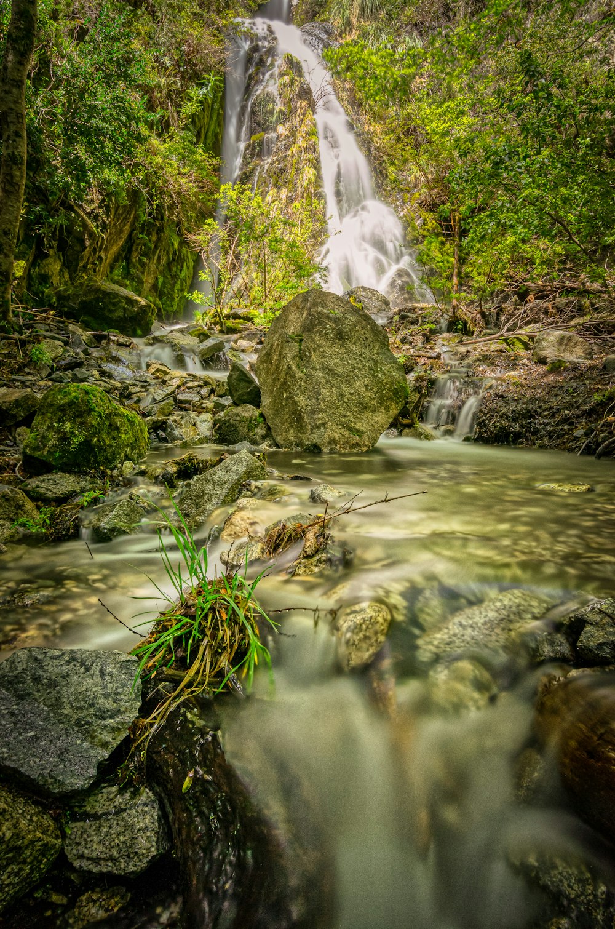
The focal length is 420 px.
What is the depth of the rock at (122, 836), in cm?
115.4
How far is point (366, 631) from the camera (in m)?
1.849
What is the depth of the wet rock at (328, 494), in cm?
356.8
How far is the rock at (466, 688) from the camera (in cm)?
163.6
